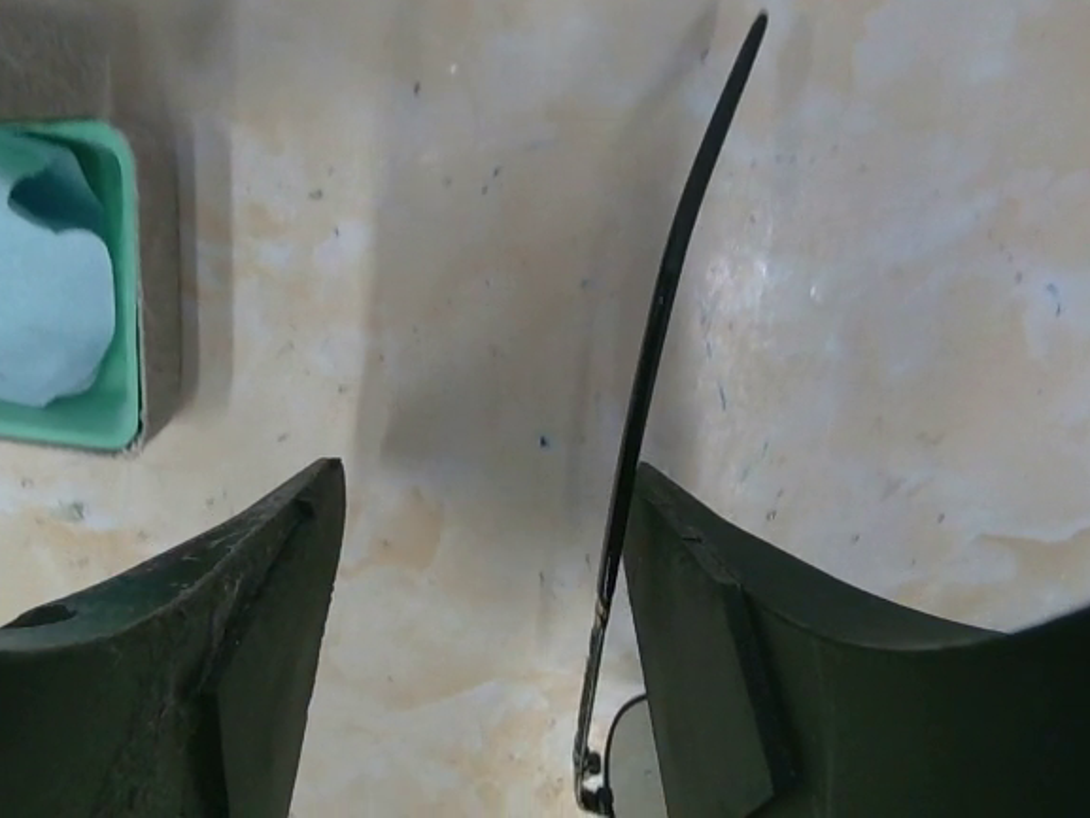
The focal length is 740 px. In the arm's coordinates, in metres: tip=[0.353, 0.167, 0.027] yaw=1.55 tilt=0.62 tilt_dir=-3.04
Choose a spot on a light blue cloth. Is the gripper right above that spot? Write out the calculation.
Light blue cloth: at (2, 259)
Going straight down, the gripper lands at: (487, 449)
Offset right in the image ≈ -0.099 m
Offset up in the image ≈ 0.040 m
Image right, in the arm's axes = (cos(yaw), sin(yaw)) = (cos(1.55), sin(1.55)) = (0.021, 1.000)
Image up, in the arm's axes = (-sin(yaw), cos(yaw)) = (-1.000, 0.021)
Move = offset right × image right + offset up × image up = -0.099 × (0.021, 1.000) + 0.040 × (-1.000, 0.021) = (-0.042, -0.098) m
New position = tip + move = (0.353, 0.167) + (-0.042, -0.098) = (0.311, 0.069) m
Distance to move = √((-0.042)² + (-0.098)²) = 0.107 m
Lined up (within 0.02 m)? 0.107 ≥ 0.02, so no
